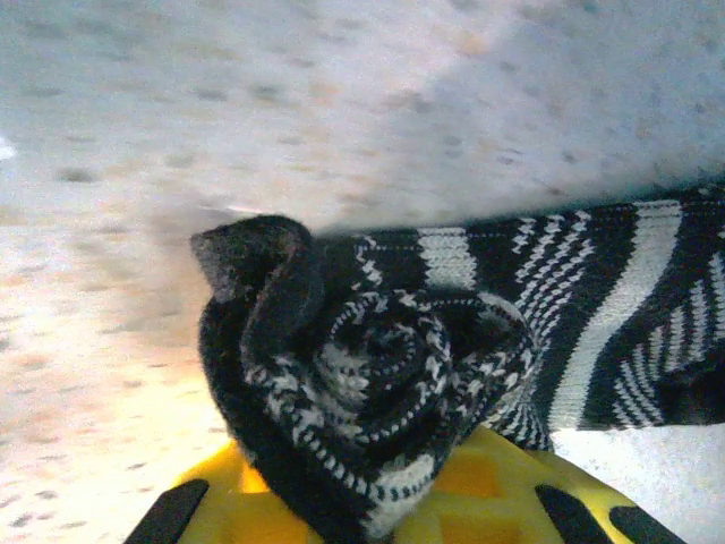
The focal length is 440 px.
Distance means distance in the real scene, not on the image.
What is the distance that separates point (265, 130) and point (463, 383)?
52 millimetres

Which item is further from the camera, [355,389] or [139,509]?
[139,509]

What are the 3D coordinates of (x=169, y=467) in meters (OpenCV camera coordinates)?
(-0.046, 0.047, 0.105)

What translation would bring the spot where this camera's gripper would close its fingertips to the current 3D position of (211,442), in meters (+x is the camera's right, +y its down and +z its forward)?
(-0.037, 0.006, 0.011)

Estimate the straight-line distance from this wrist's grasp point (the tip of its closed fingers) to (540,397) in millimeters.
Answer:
51

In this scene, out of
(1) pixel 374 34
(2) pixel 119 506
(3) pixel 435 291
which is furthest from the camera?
(2) pixel 119 506

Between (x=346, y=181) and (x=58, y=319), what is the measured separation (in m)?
0.054

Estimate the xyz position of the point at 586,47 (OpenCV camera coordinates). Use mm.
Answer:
(39, -39, 75)

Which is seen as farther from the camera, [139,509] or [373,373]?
[139,509]

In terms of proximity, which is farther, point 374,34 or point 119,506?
point 119,506

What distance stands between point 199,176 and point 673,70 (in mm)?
90

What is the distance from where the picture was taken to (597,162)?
9.2 cm

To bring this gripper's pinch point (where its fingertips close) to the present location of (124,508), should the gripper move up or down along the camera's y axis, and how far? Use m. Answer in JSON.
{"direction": "down", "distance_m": 0.025}

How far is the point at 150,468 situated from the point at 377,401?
0.066m

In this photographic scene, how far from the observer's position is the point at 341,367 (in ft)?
0.240

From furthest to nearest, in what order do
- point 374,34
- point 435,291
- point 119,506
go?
point 119,506
point 435,291
point 374,34

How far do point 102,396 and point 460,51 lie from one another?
9.0 centimetres

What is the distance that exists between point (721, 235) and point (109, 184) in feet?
0.401

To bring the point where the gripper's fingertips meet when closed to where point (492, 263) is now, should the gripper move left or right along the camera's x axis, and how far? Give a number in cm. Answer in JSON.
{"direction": "right", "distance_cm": 2.5}

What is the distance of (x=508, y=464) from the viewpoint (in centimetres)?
6.7

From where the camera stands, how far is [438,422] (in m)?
0.070

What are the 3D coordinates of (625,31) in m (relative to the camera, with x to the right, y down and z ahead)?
(0.046, -0.042, 0.076)

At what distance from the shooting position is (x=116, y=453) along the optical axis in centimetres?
9.6

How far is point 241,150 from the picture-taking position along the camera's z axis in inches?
2.64

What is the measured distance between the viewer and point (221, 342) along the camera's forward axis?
0.071 m

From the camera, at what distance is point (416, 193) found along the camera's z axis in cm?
8.2

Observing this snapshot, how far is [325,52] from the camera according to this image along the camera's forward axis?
0.206ft
